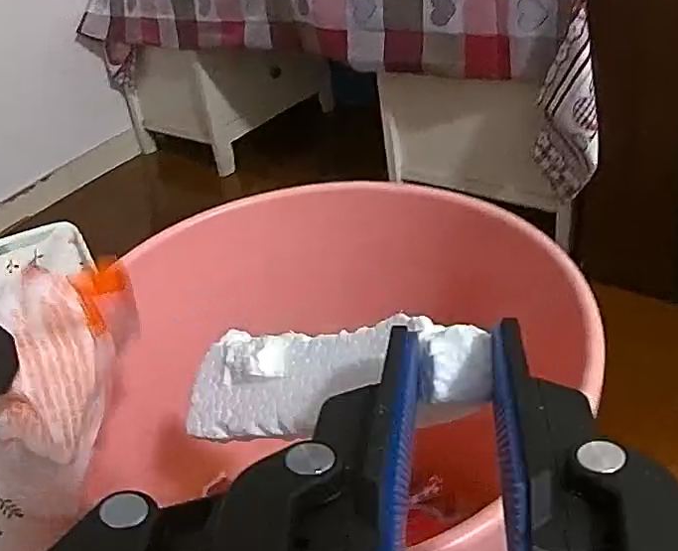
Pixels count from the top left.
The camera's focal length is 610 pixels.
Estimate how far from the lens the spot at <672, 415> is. 72.2 centimetres
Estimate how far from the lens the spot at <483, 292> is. 30.1 centimetres
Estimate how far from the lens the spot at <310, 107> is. 179.8 centimetres
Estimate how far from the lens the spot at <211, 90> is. 142.6 centimetres
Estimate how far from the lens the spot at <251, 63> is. 148.8 centimetres
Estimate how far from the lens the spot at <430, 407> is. 12.2 centimetres
